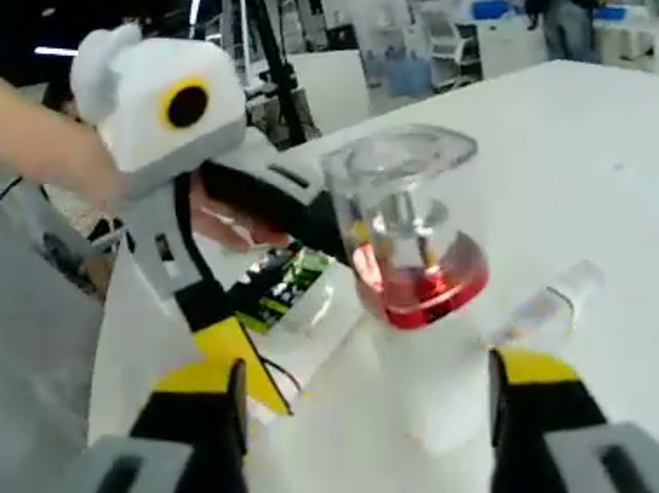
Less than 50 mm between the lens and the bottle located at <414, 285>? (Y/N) N.
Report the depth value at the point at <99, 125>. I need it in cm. Roughly 15.1 cm.
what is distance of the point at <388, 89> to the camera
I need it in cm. Roughly 355.9 cm.
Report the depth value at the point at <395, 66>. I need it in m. Roughly 3.350 m.
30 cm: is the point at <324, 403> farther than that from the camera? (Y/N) N.
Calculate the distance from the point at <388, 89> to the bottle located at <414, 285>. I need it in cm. Roughly 388.3 cm.
